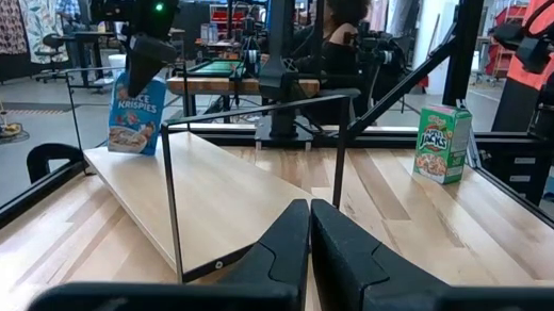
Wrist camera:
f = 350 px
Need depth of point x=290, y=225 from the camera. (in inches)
3.3 inches.
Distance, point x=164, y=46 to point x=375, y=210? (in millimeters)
367 millimeters.
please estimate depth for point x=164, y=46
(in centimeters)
44.6 centimeters.
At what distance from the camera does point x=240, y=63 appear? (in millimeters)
1901 millimeters.
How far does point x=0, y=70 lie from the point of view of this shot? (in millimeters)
4284 millimeters.
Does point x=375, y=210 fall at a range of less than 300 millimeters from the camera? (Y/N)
N.
